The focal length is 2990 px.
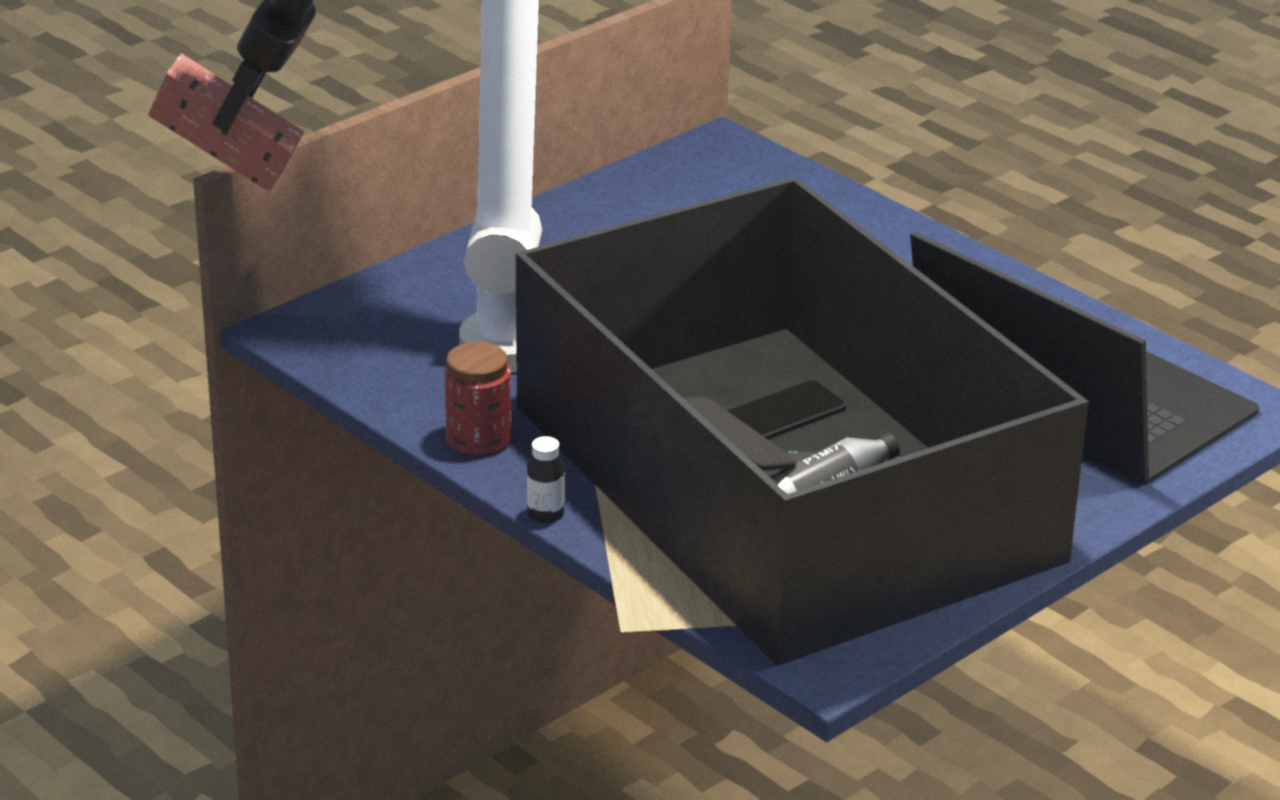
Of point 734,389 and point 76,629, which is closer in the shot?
point 734,389

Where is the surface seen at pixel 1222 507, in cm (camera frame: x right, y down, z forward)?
(101.7, 18.8, 522.3)

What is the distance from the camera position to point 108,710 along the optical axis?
15.423ft

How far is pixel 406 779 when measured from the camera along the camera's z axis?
4497 millimetres

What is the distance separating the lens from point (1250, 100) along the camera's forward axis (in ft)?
21.502

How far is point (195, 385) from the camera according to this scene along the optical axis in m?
5.508

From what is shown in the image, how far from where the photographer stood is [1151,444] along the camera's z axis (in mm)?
3634

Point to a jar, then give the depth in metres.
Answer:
(477,398), 3.561 metres

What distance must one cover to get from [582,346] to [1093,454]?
0.641m

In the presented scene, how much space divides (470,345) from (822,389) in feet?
1.490

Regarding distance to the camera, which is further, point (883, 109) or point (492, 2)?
point (883, 109)

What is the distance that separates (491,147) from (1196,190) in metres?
2.903

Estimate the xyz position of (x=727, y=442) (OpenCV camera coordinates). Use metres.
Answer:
(0.095, 0.046, 3.245)

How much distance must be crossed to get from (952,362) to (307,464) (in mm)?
986

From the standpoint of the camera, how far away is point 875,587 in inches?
129.62

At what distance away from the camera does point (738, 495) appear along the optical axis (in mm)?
3244

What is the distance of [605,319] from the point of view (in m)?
3.700

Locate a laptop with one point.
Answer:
[1095,368]

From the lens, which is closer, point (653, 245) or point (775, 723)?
point (653, 245)
